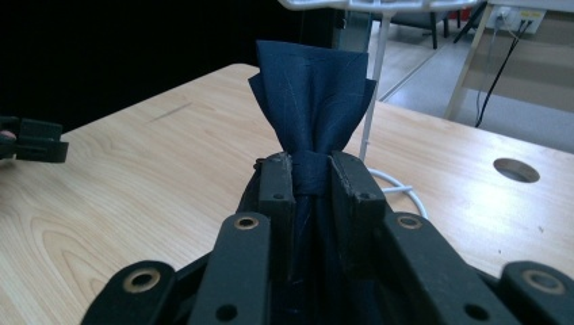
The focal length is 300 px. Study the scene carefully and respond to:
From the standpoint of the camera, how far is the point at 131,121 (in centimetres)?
45.5

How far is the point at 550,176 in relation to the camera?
1.171 feet

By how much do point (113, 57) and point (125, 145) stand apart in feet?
2.803

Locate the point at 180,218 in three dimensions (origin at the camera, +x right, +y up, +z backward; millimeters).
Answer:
(-108, -58, -301)

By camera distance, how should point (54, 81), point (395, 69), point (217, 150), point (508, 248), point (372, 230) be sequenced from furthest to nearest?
point (395, 69) > point (54, 81) > point (217, 150) > point (508, 248) > point (372, 230)

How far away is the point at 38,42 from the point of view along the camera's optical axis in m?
0.875

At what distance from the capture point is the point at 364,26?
1808 millimetres

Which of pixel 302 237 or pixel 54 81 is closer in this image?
pixel 302 237

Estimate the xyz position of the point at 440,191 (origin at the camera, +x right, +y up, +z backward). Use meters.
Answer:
(0.176, -0.034, -0.335)

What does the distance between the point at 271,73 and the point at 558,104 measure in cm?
157.8

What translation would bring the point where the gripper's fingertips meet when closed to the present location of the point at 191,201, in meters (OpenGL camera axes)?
(-0.112, -0.036, -0.209)

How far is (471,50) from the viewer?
4.094ft

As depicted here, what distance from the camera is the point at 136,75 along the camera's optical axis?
3.810 feet

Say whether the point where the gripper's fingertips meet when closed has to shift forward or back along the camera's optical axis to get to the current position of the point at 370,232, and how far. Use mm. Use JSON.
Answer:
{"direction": "back", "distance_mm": 40}

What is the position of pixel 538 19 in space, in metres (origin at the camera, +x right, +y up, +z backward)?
(0.928, 0.526, -1.080)

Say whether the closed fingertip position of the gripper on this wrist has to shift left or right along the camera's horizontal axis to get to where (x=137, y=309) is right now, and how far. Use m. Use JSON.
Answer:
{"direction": "left", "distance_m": 0.033}

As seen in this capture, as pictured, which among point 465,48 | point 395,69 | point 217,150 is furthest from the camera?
point 465,48

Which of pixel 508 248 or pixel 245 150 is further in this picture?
pixel 245 150

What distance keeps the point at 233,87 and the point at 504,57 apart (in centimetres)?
121.2

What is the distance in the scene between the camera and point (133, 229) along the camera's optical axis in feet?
0.951

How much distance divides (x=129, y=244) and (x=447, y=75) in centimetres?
260.1

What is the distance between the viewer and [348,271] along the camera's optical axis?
0.076 m

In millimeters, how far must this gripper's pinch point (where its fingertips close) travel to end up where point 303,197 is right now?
22

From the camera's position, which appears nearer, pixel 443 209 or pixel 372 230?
pixel 372 230

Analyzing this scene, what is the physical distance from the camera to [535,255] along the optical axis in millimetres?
268

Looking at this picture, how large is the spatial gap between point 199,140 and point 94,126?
0.172 m

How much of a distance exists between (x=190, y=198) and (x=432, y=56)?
9.608ft
